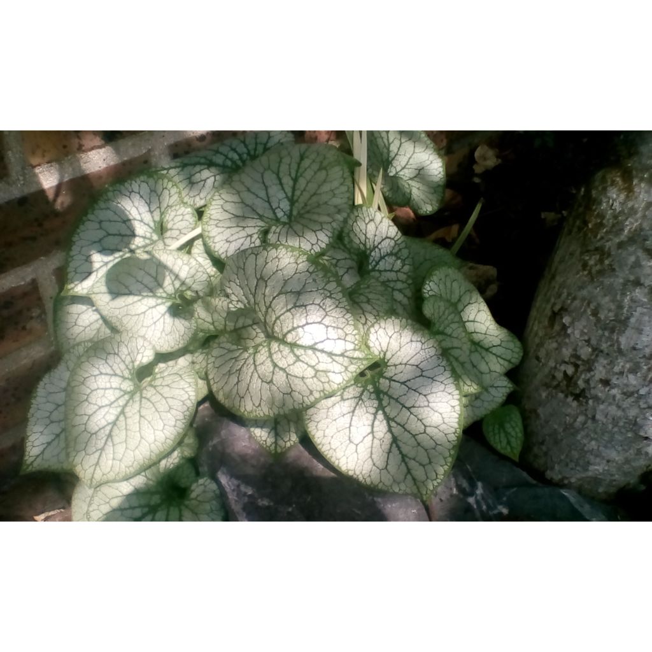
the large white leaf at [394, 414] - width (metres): 0.138
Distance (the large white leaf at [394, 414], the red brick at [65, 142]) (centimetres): 42.4
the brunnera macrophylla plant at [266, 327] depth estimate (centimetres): 88.6
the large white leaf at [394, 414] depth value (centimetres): 90.2
